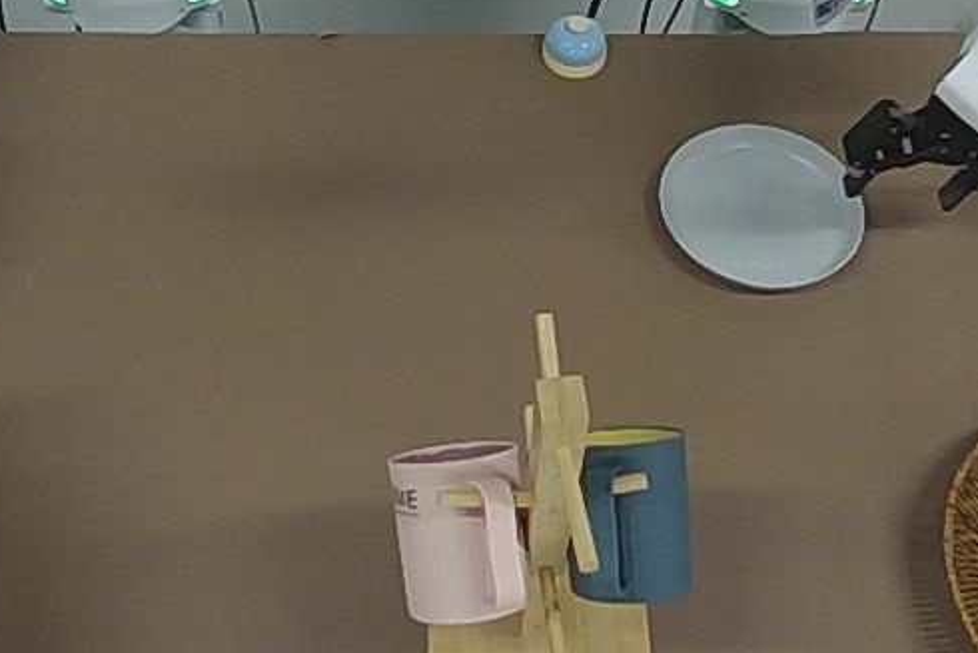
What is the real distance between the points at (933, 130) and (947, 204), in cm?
12.0
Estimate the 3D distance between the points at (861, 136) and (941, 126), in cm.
6.4
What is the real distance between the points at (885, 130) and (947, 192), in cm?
13.9
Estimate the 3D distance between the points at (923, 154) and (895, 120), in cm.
4.5
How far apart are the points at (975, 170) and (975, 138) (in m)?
0.08
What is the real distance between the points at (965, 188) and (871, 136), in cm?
12.3
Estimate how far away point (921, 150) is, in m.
0.98
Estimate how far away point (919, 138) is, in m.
0.97
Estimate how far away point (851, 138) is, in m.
1.00
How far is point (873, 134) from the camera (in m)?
0.98
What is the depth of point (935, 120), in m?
0.95
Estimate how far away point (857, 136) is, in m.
1.00
